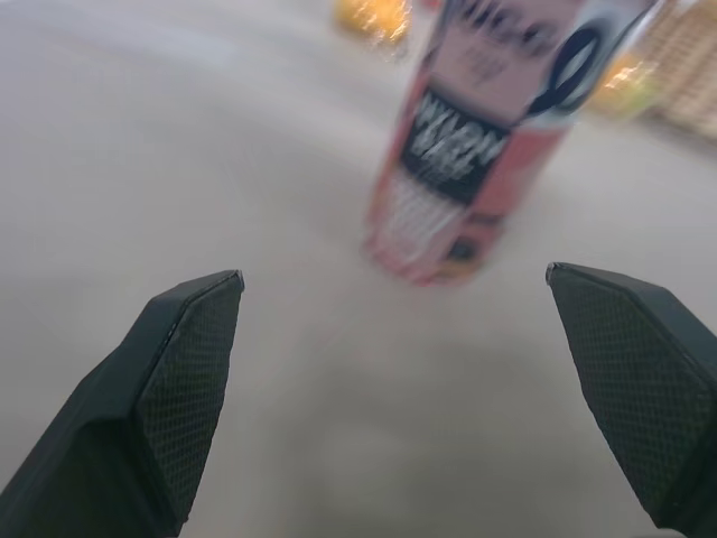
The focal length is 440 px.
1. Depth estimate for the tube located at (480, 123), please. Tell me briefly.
About 6.4 in.
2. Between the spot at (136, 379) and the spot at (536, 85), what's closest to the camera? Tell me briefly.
The spot at (136, 379).
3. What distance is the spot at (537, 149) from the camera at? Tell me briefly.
It's roughly 6.6 in from the lens.
